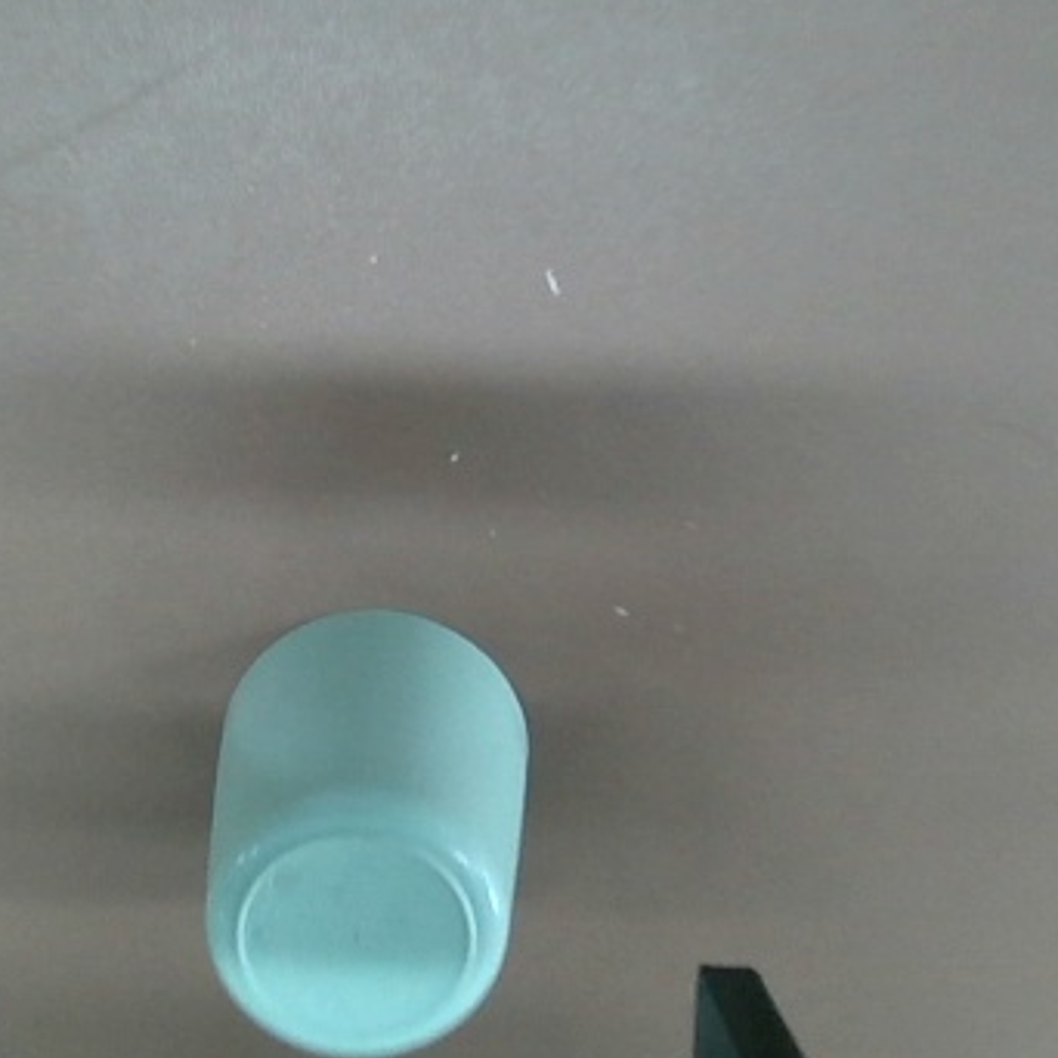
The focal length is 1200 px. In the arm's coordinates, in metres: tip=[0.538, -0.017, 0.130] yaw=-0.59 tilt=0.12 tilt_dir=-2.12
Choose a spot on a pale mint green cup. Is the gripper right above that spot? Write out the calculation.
Pale mint green cup: pixel (375, 740)
Going straight down, the gripper lands at: (369, 828)
Offset right in the picture ≈ 0.000 m
Offset up in the picture ≈ 0.005 m
Picture right, in the arm's axes = (cos(yaw), sin(yaw)) = (cos(-0.59), sin(-0.59)) = (0.831, -0.556)
Picture up, in the arm's axes = (-sin(yaw), cos(yaw)) = (0.556, 0.831)
Move = offset right × picture right + offset up × picture up = 0.000 × (0.831, -0.556) + 0.005 × (0.556, 0.831) = (0.003, 0.004) m
New position = tip + move = (0.538, -0.017) + (0.003, 0.004) = (0.541, -0.013) m
Distance to move = √(0.003² + 0.004²) = 0.005 m
Lined up (within 0.02 m)? 0.005 < 0.02, so yes
